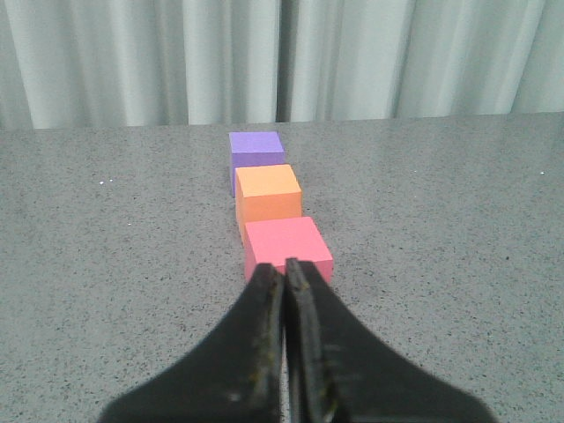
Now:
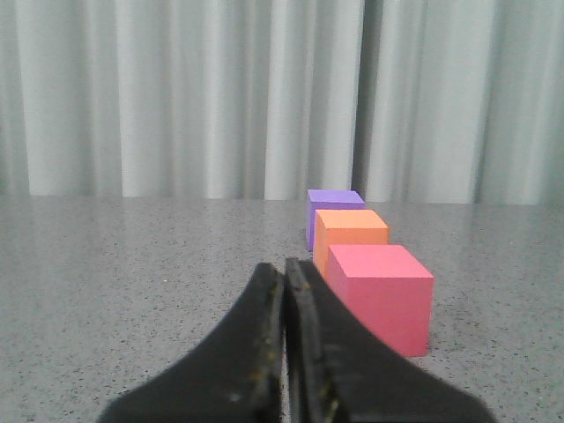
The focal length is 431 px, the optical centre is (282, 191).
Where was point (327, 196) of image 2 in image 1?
[248, 144]
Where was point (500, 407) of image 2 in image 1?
hidden
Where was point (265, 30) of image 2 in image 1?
out of view
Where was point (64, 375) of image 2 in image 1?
[8, 374]
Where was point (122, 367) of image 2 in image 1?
[61, 358]
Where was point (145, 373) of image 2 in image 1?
[83, 363]
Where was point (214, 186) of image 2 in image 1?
[133, 113]
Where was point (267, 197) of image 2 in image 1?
[191, 122]
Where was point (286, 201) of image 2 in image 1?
[211, 126]
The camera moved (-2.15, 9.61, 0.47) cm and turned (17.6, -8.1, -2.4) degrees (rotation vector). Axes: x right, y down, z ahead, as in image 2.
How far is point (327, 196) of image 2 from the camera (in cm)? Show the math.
Match in image 1: (248, 144)
Lens distortion: small
Corrected for the turn = (248, 144) rotated by (-17.6, 8.1, 2.4) degrees = (309, 278)
Parallax in y = 278 - 196 = 82 px
Pixels from centre = 278 - 191 = 87 px
Depth = (focal length * move down - pixels from centre * move ahead) / parallax = (431 * 9.61 - 87 * 0.47) / 82 = (4141.91 - 40.89) / 82 = 4101.02 / 82 = 50.0 cm
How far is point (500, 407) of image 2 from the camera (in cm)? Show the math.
Match in image 1: hidden, so can't triangulate
Depth ~ 25.7 cm
